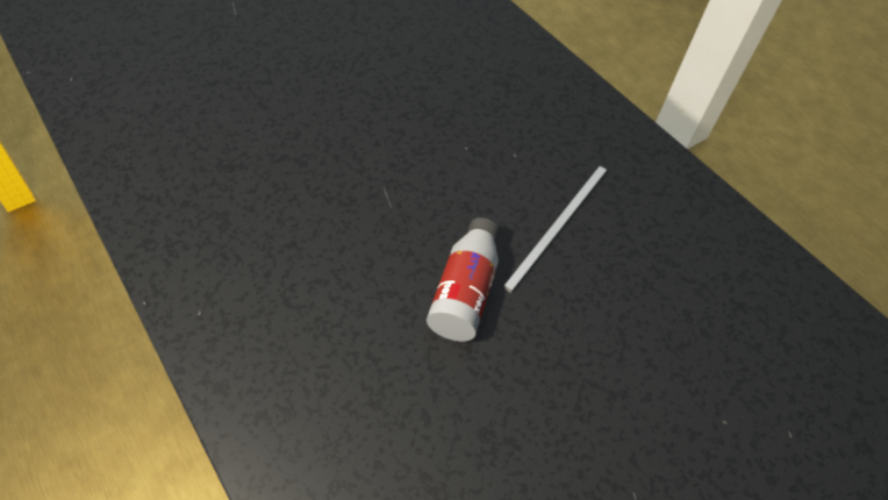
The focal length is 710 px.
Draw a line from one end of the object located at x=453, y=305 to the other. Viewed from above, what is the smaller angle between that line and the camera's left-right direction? 73 deg
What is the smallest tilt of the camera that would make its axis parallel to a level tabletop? 55 deg
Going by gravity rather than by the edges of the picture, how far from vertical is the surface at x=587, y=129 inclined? 90 deg
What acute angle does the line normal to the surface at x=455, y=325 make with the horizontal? 0 deg
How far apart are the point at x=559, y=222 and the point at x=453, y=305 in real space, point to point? 179mm
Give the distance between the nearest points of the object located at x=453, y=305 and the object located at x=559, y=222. 16mm
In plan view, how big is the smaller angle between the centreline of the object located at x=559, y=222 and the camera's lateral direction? 55 deg
